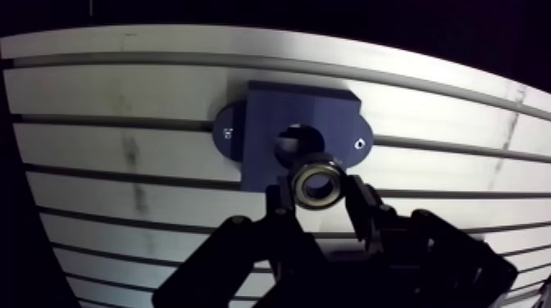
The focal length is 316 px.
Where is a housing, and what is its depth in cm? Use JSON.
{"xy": [271, 115], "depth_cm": 20.1}
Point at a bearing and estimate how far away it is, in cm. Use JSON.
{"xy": [317, 184], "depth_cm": 18.2}
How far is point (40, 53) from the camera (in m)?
0.193
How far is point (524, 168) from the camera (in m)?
0.260
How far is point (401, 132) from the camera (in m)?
0.236
